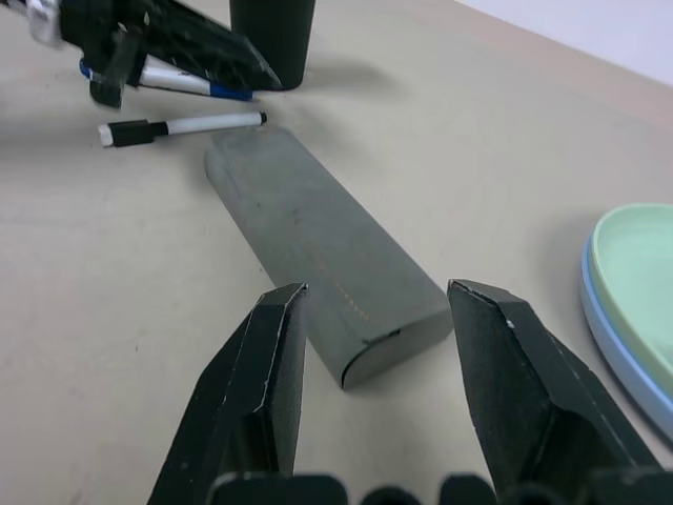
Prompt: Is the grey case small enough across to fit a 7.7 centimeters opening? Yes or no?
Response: Yes

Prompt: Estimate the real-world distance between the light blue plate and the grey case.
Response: 12.7 centimeters

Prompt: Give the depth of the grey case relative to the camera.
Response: 17.7 centimeters

